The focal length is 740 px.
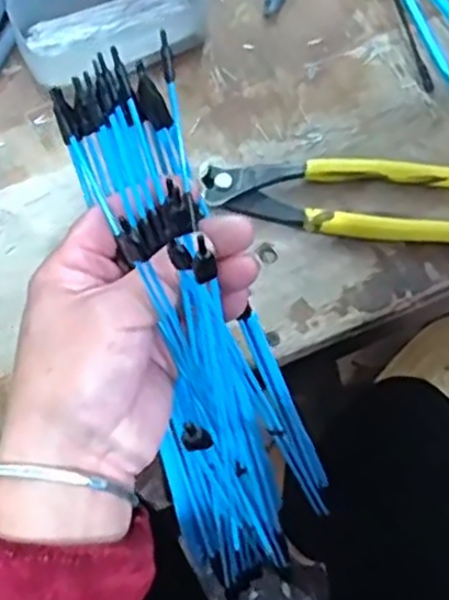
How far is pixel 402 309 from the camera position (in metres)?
0.41

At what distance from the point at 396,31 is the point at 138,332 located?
0.33m

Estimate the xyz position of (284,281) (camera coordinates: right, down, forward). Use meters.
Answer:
(0.033, -0.010, 0.409)

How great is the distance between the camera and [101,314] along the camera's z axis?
0.867 feet

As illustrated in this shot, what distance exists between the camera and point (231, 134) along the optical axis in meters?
0.45

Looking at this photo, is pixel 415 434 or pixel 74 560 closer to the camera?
pixel 74 560

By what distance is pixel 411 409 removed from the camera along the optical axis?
587mm

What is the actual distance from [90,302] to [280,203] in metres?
0.18

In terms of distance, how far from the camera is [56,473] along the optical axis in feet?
0.85

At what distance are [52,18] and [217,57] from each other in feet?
0.36

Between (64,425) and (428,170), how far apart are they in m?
0.27

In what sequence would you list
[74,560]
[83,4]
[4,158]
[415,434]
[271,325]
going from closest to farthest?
[74,560]
[271,325]
[4,158]
[83,4]
[415,434]

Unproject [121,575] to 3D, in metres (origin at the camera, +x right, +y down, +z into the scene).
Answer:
(-0.038, 0.101, 0.271)

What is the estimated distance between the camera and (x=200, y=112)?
17.86 inches

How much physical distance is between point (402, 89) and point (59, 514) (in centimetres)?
34.3

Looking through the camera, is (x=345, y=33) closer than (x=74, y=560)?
No

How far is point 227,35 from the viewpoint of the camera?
0.48 m

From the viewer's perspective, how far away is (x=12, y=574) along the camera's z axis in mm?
249

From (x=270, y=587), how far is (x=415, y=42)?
0.83 meters

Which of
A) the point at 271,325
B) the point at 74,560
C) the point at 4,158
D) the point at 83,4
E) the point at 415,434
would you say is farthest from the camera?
the point at 415,434

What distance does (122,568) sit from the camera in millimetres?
269

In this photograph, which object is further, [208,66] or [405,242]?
[208,66]

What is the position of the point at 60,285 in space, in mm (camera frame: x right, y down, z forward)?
(-64, -6, 284)
